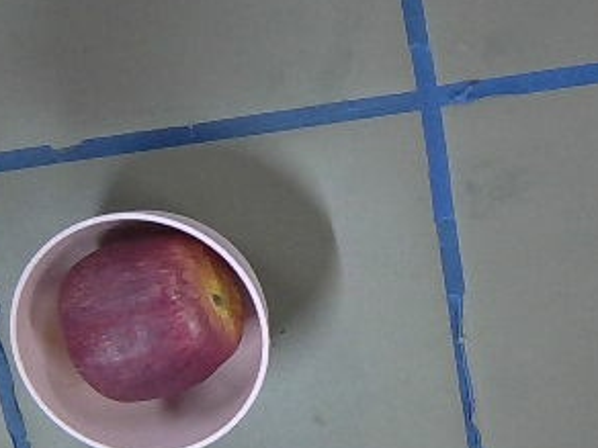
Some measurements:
Should a person facing the camera turn left to look at the bowl seen at (164, 428)? Answer: No
To slide the apple away from the centre of the photo, which side of it should you push on, left or right? Answer: Right
Suppose the robot wants the apple to leave its view as fast as possible. Should it rotate the camera left or right? Answer: Right
